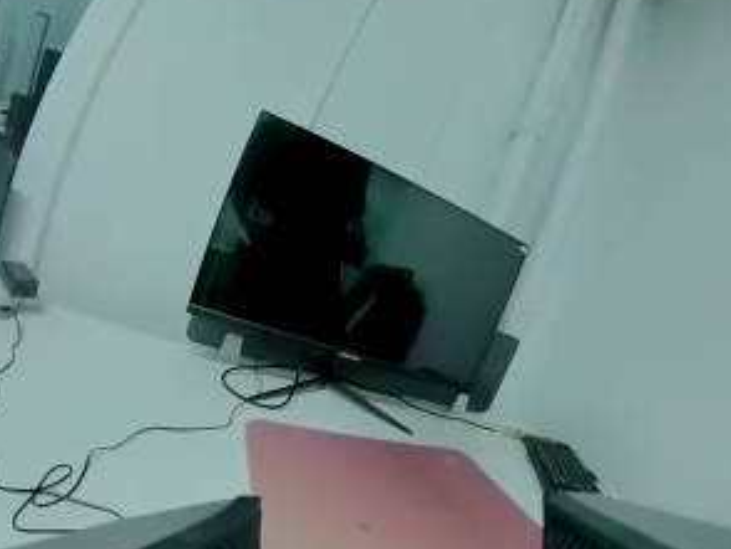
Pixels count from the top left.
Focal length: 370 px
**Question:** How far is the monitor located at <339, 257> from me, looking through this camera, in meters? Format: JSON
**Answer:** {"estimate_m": 0.674}

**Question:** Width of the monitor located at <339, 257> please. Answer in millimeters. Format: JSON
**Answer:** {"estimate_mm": 374}

